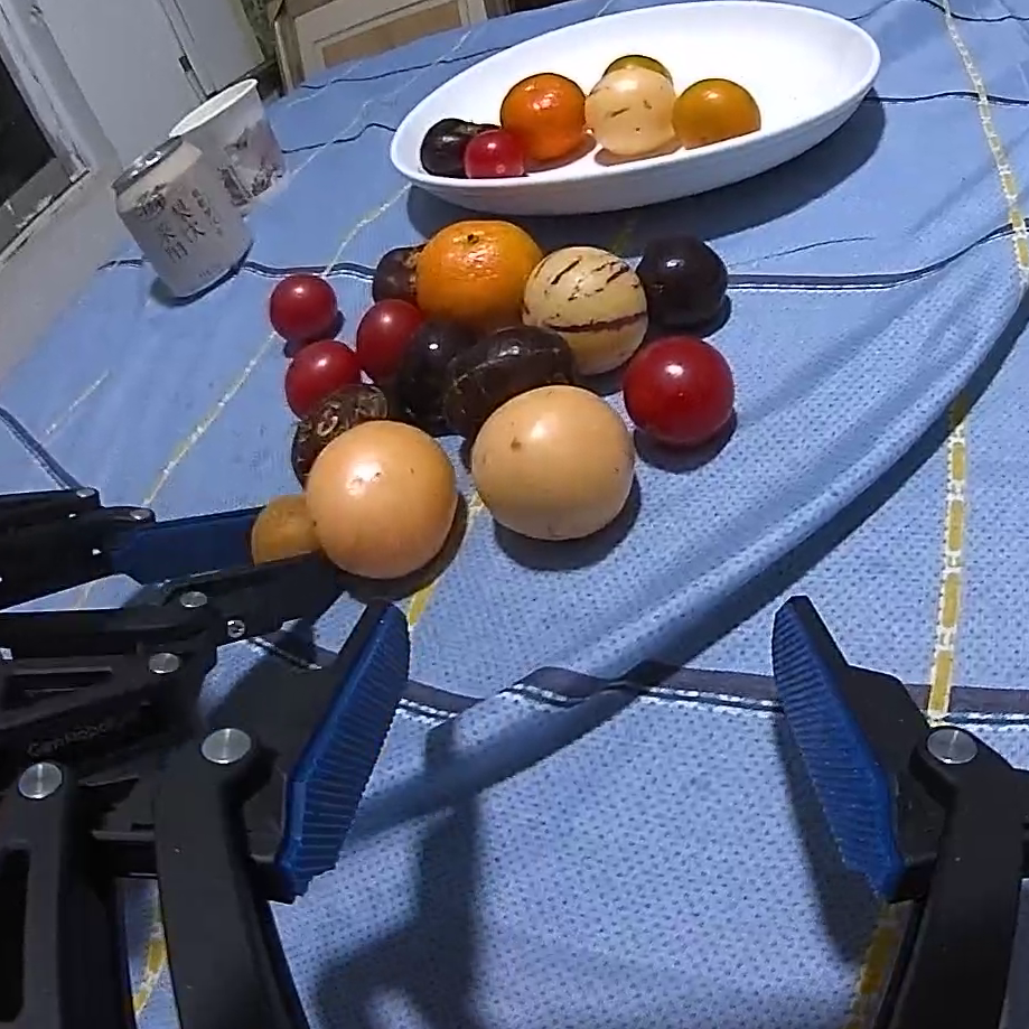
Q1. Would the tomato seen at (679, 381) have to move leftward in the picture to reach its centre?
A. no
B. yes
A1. B

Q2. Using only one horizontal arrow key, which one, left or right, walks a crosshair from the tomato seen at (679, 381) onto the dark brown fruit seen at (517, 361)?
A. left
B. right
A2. A

